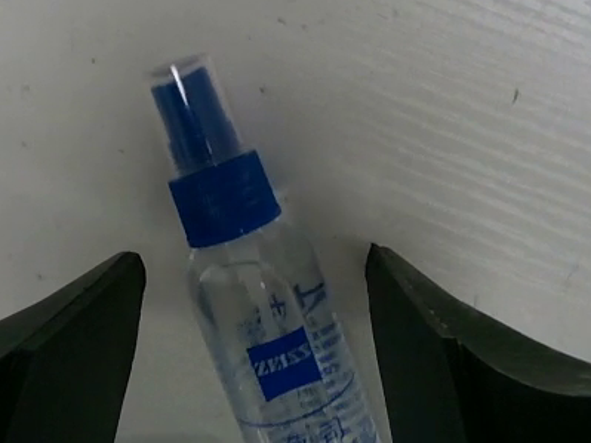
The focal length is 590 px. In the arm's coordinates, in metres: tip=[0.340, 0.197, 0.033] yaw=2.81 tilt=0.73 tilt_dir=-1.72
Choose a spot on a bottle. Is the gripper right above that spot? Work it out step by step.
Bottle: pixel (265, 329)
Going straight down, the gripper lands at: (255, 262)
Gap right in the image ≈ 0.006 m
Gap up in the image ≈ -0.011 m
Image right, in the arm's axes = (cos(yaw), sin(yaw)) = (cos(2.81), sin(2.81)) = (-0.946, 0.326)
Image up, in the arm's axes = (-sin(yaw), cos(yaw)) = (-0.326, -0.946)
Move = gap right × image right + gap up × image up = 0.006 × (-0.946, 0.326) + (-0.011) × (-0.326, -0.946) = (-0.002, 0.012) m
Goal = tip + move = (0.340, 0.197) + (-0.002, 0.012) = (0.338, 0.209) m
Length of the move = √((-0.002)² + 0.012²) = 0.012 m
Lined up (within 0.02 m)? 0.012 < 0.02, so yes
